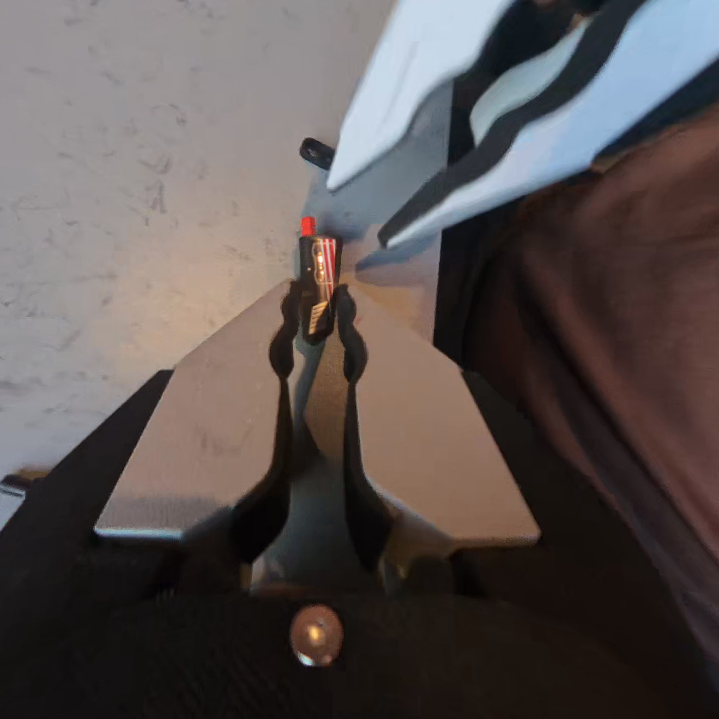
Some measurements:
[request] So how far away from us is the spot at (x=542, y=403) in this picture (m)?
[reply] 0.228
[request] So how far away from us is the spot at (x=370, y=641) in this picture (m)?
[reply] 0.052
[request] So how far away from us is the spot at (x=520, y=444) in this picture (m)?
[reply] 0.082
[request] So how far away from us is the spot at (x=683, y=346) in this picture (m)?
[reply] 0.194
